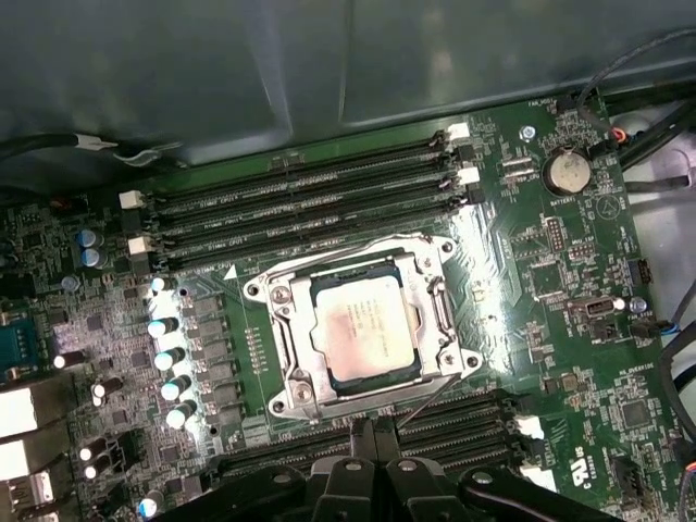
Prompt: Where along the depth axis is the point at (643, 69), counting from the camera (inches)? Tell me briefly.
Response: In this image, the depth of the point at (643, 69) is roughly 8.2 in.

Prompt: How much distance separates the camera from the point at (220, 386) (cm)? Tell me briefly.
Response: The range from the camera to the point at (220, 386) is 19.7 cm.

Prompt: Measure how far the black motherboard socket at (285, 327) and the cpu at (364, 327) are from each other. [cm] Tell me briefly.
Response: Between the black motherboard socket at (285, 327) and the cpu at (364, 327), the distance is 3.7 cm.

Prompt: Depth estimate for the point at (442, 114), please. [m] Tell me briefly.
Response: In this image, the depth of the point at (442, 114) is roughly 0.210 m.

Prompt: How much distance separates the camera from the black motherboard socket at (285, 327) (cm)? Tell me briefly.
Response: In camera coordinates, the black motherboard socket at (285, 327) has a depth of 20.1 cm.

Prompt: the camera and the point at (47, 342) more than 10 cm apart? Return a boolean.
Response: true

